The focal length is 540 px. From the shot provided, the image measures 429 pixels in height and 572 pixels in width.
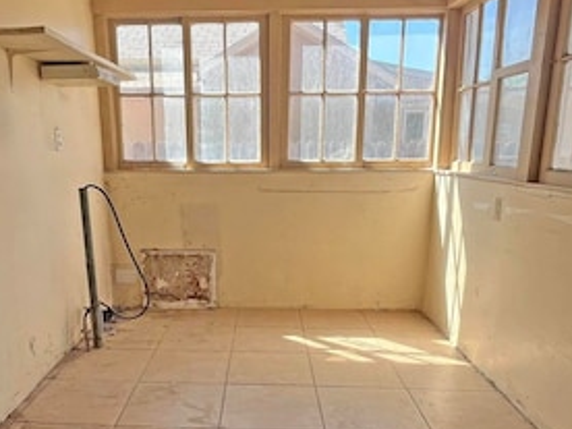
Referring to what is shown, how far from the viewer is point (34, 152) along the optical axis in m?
2.76

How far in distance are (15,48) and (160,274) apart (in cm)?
208

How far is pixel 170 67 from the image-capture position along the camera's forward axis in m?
4.09

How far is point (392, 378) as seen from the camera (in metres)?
2.94

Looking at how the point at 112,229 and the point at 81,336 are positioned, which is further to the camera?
the point at 112,229

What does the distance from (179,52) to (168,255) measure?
1481 mm

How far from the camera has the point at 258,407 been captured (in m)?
2.52

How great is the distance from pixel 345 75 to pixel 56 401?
297 centimetres

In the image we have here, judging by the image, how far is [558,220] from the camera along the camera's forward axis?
7.78 ft

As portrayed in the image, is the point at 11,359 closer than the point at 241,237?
Yes

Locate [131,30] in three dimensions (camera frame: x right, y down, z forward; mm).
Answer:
(-1144, -1294, 4055)

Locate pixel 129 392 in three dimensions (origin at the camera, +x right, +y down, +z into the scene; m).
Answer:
(-0.81, 0.92, 2.61)

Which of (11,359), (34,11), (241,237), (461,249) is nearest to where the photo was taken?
(11,359)

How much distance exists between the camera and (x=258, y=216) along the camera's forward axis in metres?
4.13

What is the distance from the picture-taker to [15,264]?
2.48 meters

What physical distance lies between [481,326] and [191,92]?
8.38 feet

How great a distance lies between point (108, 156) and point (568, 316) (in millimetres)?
3163

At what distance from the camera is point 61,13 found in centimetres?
327

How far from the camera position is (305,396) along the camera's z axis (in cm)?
266

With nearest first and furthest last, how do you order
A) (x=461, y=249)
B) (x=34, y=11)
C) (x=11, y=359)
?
(x=11, y=359), (x=34, y=11), (x=461, y=249)

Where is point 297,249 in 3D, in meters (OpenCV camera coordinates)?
(0.06, 0.30, 4.18)

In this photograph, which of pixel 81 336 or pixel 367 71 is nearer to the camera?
pixel 81 336

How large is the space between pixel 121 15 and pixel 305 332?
2565 millimetres
